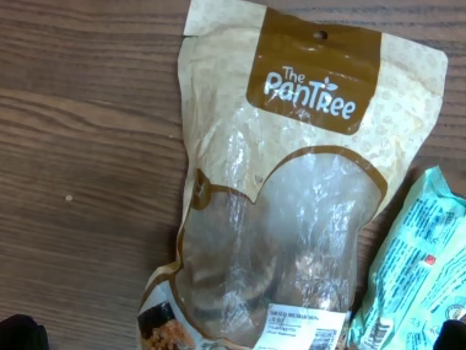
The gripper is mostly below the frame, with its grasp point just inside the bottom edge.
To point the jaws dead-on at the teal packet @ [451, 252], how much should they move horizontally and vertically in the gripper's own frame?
In the gripper frame, pointing the fingers straight at the teal packet @ [451, 252] calls for a shift of 12.4 centimeters right and 5.5 centimeters down.
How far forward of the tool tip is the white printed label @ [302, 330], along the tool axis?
10.2 centimeters or so.
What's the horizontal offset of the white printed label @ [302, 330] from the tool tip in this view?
Something like 4.0 centimeters right.
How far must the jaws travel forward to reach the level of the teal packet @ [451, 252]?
11.9 centimeters.
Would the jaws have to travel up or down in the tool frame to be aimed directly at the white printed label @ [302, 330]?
In the tool frame, pointing straight at the white printed label @ [302, 330] requires the gripper to move down.
